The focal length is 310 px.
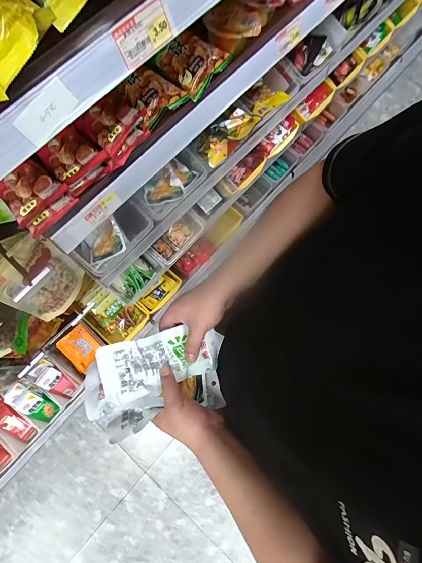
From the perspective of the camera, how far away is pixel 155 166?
63.7cm

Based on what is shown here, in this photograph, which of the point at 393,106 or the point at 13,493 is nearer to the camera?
the point at 13,493

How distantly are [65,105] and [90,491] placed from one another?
1.42 m

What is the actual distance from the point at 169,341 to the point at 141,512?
113.3 centimetres

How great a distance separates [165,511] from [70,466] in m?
0.42

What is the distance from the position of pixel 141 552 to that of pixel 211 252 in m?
1.18

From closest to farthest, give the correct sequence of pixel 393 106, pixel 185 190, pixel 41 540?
pixel 185 190
pixel 41 540
pixel 393 106

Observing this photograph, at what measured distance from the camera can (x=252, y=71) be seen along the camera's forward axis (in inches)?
23.92

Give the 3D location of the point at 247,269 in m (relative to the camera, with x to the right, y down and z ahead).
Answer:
(0.053, -0.018, 0.449)

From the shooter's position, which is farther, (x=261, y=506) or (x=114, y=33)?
(x=261, y=506)

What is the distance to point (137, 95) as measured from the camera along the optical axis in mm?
487

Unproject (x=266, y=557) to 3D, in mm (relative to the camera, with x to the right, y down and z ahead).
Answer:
(60, 296, 338)

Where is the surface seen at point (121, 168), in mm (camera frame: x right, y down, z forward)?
(-143, -180, 501)

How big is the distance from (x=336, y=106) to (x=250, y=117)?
0.97 meters

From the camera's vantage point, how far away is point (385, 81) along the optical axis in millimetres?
1634

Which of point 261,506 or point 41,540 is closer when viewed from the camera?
point 261,506

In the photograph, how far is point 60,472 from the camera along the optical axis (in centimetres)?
126.0

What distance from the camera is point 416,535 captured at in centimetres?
17.7

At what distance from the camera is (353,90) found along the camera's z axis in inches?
56.31

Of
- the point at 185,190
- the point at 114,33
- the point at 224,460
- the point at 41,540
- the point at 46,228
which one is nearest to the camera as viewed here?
the point at 114,33

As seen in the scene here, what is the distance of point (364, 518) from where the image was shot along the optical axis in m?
0.21

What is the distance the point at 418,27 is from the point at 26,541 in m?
2.93

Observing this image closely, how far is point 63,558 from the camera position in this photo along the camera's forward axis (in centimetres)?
119.9
